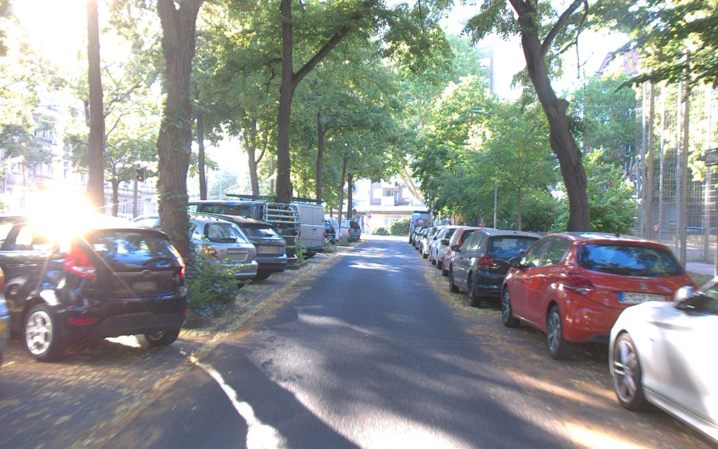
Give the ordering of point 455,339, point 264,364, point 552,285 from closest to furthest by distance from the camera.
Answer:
point 264,364, point 552,285, point 455,339

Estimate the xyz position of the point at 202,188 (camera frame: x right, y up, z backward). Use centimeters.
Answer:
(-755, 164, -3242)

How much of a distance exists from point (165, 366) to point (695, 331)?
504 centimetres

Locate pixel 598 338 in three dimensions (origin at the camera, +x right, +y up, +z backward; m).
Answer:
(2.70, -1.22, -7.56)

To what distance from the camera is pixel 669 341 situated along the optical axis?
5.07 m

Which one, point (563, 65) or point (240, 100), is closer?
point (563, 65)

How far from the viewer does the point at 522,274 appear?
983cm

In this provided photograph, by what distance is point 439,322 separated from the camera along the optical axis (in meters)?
10.5

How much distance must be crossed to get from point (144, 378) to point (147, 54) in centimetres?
540

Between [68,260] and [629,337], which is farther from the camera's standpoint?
[68,260]

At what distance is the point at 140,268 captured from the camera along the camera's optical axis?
7268mm

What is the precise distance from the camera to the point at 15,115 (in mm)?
34781

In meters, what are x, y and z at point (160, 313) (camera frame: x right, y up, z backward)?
(-2.13, -0.92, -7.27)

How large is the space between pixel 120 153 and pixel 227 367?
4623 cm

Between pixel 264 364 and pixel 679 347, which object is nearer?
pixel 679 347

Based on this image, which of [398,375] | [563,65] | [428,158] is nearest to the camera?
[398,375]

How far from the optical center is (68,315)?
670cm

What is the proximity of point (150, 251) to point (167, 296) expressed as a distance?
0.51 m

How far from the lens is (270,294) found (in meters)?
14.1

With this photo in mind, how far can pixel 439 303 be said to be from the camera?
1302 centimetres

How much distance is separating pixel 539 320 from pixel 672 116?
14.5 m

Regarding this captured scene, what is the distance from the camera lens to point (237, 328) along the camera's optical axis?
9.72 meters

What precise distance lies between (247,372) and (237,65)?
1774 centimetres
